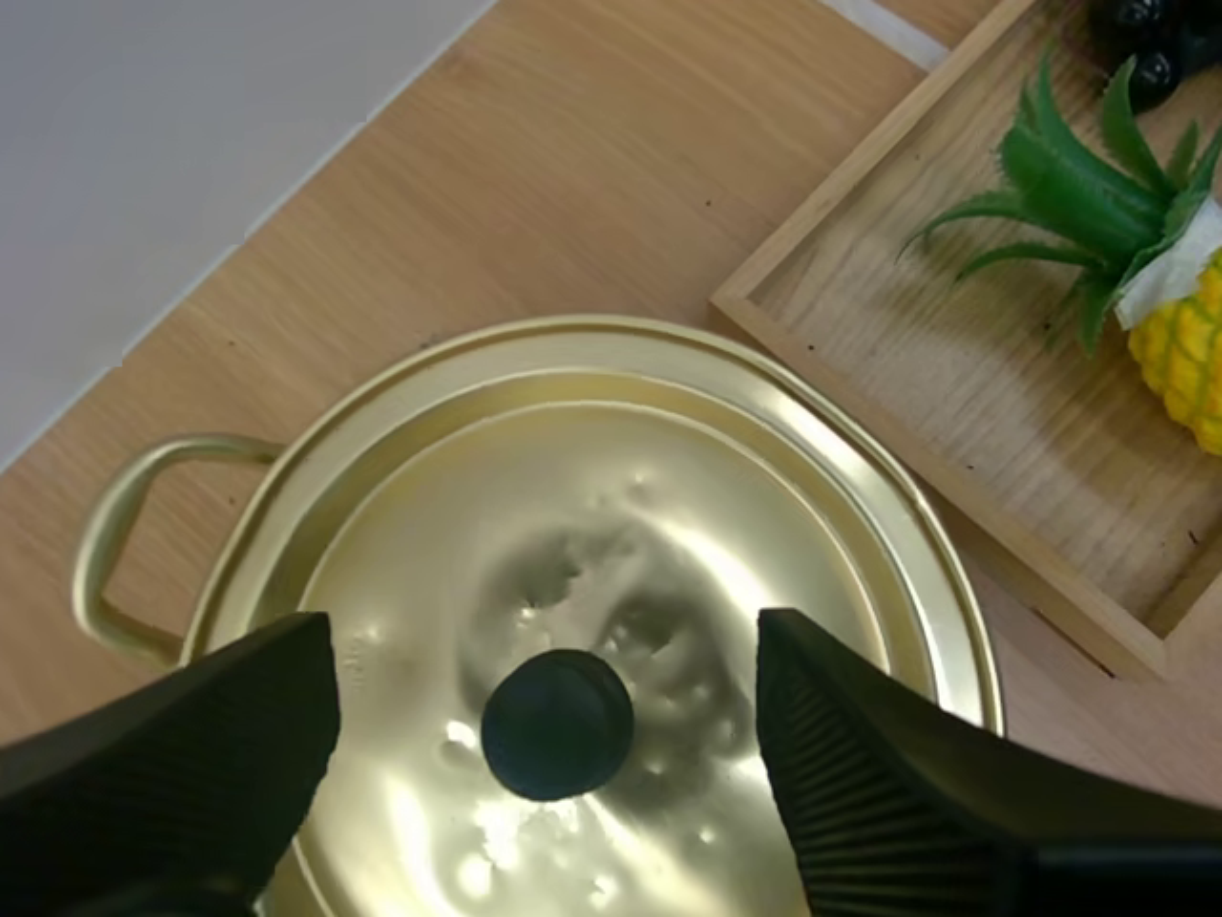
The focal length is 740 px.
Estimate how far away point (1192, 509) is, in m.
0.212
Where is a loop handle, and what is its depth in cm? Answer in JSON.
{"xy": [113, 545], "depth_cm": 15.2}
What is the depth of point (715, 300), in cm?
22.1
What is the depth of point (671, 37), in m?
0.269
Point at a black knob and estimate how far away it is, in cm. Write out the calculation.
Pixel: (556, 723)
Edge pixels: (538, 653), (574, 796)
Size in pixels = √((574 − 538)² + (796 − 653)²) = 147 px
True size ≈ 2.5 cm
Distance = focal length × true size / size in pixels = 740 × 2.5 / 147 = 12.6 cm
